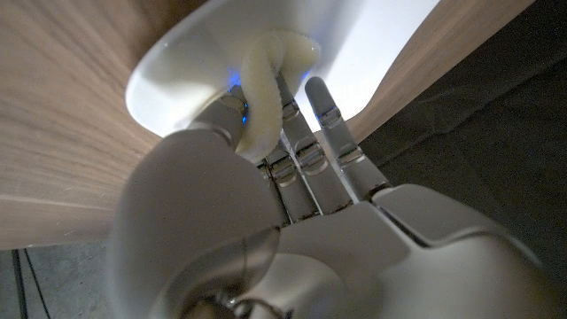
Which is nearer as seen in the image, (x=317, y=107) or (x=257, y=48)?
(x=257, y=48)

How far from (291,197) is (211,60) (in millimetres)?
81

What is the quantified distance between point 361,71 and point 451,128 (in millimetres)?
423

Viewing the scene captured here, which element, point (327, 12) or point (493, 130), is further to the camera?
point (493, 130)

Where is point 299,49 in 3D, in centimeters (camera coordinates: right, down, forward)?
(1.2, -6.3, 11.7)

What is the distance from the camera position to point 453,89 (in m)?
0.424

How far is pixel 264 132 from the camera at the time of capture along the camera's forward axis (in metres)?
0.097

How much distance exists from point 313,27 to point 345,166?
0.077 metres

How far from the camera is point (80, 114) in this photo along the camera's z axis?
0.103 meters

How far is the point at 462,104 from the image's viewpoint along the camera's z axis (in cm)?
42.0

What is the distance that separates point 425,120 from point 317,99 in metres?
0.519

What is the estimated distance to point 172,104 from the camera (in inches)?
4.78

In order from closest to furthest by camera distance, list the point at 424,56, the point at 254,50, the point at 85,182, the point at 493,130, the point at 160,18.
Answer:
the point at 160,18, the point at 254,50, the point at 85,182, the point at 424,56, the point at 493,130

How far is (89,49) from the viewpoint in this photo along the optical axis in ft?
0.262

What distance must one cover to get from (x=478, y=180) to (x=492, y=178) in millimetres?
27

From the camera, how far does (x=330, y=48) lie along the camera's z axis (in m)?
0.137

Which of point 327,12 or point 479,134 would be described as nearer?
point 327,12

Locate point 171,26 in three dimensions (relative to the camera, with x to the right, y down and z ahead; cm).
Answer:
(-4.7, -5.5, 8.5)

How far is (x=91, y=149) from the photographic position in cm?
12.9

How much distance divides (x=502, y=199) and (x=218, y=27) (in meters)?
0.604

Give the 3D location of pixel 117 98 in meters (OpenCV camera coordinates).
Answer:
(-0.086, -0.032, 0.105)

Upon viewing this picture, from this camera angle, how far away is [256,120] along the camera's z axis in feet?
0.316

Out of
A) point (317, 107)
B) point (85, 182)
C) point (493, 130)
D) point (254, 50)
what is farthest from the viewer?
point (493, 130)
